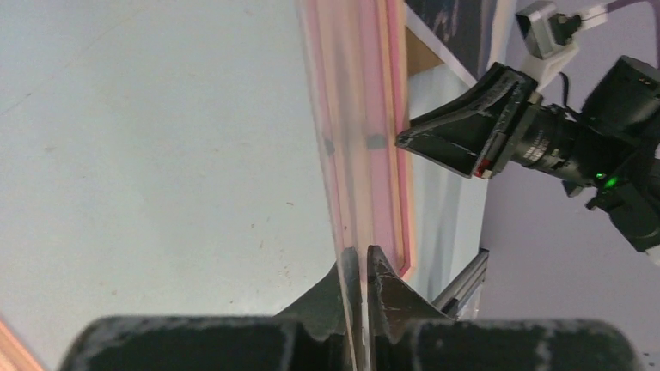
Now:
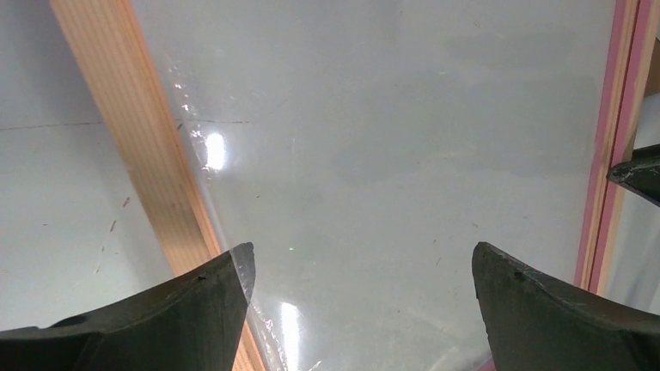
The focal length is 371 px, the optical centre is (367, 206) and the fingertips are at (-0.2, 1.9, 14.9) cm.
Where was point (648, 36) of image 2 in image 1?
[399, 23]
